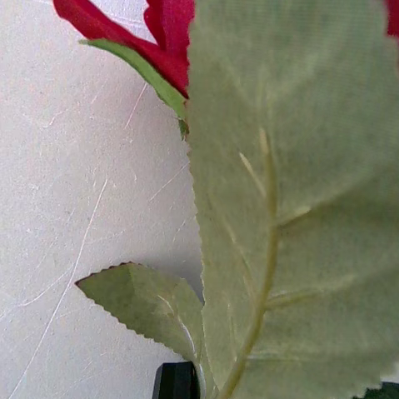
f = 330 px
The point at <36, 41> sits 9.0 cm from the camera.
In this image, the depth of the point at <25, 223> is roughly 9.3 cm.
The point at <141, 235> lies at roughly 9.9 cm from the camera.
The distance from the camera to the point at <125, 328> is 10.0 cm.
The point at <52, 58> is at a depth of 9.1 cm.
